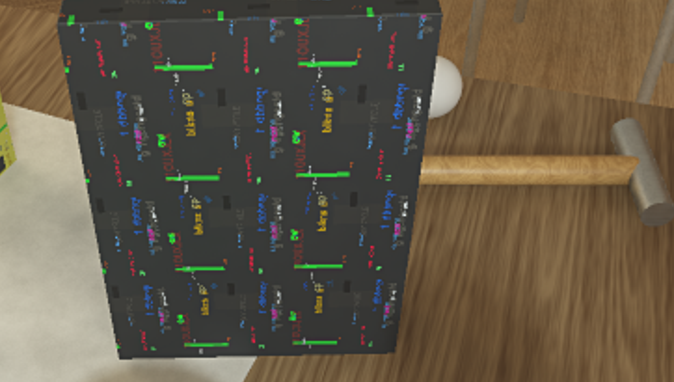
1. does pixel (x=412, y=265) sit closer to the lens than the box at (x=252, y=150) does
Answer yes or no.
No.
2. What is the depth value of the hammer at (x=568, y=172), in centimeters?
83.4 centimetres.
3. How far back from pixel (x=181, y=211) is pixel (x=637, y=12) along the optical axis, in centimeters?
203.5 centimetres.
4. Out of pixel (x=321, y=250) and pixel (x=142, y=88), which one is the farther away?
Pixel (x=321, y=250).
5. Find out if pixel (x=369, y=300) is farther than 30 centimetres from the camera
Answer yes or no.
Yes.
6. Let me check the distance from pixel (x=142, y=88) to the box at (x=252, y=150). Give it in centimeters.
7.5 centimetres.
7. How far is pixel (x=568, y=343) from me, looking through this camera, in centimeters?
71.8 centimetres.
